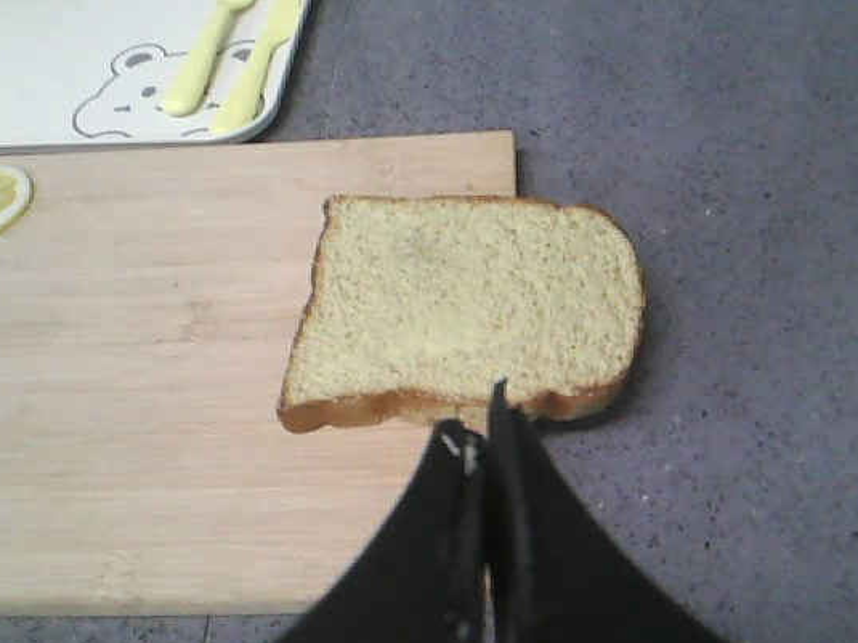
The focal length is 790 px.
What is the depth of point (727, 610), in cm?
26.9
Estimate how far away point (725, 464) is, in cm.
30.2
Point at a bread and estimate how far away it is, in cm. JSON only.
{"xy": [443, 297], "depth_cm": 32.6}
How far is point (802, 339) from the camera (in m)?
0.335
